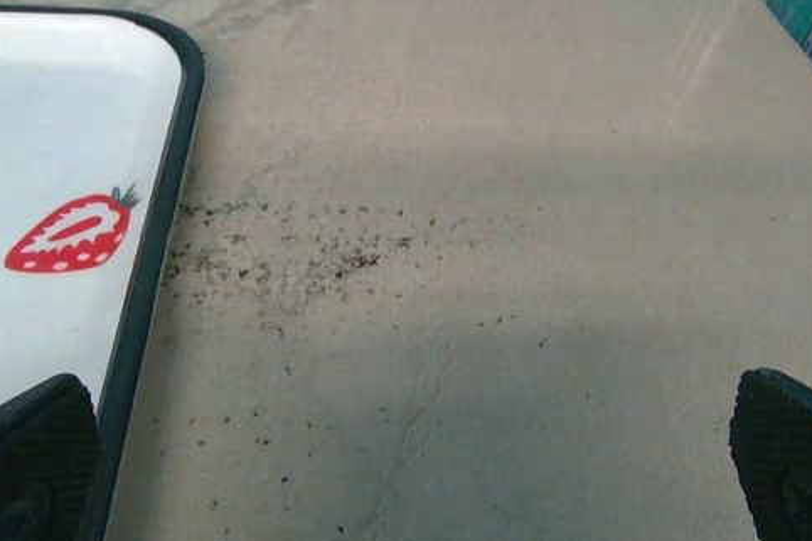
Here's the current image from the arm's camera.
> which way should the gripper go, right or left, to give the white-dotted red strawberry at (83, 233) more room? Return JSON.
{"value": "right"}
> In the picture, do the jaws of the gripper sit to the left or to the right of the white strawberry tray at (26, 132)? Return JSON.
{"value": "right"}
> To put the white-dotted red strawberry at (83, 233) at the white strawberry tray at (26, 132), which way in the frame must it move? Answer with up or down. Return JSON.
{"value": "up"}
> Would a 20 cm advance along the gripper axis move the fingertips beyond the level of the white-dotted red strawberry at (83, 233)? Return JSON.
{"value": true}
